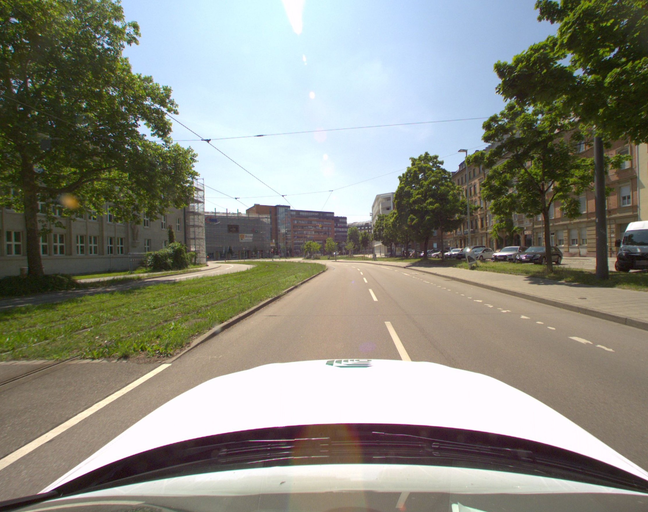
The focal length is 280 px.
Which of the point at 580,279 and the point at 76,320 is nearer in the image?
the point at 76,320

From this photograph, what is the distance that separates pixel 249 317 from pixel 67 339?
331cm

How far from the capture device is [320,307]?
830cm

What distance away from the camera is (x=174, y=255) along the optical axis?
3421 centimetres

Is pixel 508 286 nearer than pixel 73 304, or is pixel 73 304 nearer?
pixel 73 304

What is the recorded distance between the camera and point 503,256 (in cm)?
2238

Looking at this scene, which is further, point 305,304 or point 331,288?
point 331,288

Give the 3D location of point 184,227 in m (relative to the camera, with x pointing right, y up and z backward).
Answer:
(-21.63, 4.47, -45.73)

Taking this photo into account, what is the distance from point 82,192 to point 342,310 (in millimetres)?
24555

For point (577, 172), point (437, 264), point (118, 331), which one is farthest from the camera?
point (437, 264)

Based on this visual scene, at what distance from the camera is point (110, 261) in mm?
32151

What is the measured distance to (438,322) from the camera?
20.1 ft

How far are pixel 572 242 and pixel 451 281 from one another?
1070 inches

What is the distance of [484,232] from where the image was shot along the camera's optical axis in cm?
5093

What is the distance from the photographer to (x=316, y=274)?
2065 cm

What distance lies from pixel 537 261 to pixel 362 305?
17251 mm

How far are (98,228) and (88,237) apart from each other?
1559 millimetres

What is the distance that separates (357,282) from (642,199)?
91.2ft

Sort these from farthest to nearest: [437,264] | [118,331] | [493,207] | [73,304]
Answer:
[437,264] > [493,207] > [73,304] > [118,331]

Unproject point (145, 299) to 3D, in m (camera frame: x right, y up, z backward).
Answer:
(-6.44, -1.55, -10.81)

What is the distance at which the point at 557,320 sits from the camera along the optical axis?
19.9 ft

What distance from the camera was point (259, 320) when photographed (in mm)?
6824

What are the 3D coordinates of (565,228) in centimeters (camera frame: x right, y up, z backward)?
(2887, 319, -3123)
